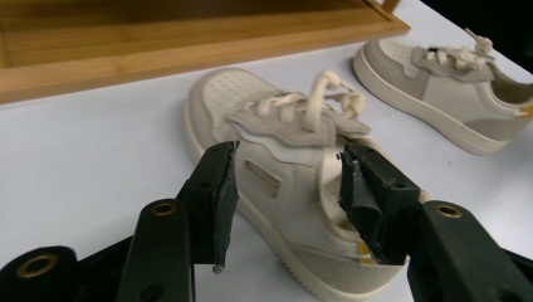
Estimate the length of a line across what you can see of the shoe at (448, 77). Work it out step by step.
Physical size ≈ 14.3 cm
Edges: (384, 39), (526, 124)
Apparent size = √((526 - 384)² + (124 - 39)²) = 165 px
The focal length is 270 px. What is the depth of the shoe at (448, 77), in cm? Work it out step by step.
Depth = focal length · physical size / apparent size = 270 · 14.3 / 165 = 23.4 cm
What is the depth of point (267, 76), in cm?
24.8
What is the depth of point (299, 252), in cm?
13.5
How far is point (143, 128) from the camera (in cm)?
18.0
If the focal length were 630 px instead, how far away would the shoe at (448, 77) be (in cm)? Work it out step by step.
Depth = focal length · physical size / apparent size = 630 · 14.3 / 165 = 54.6 cm
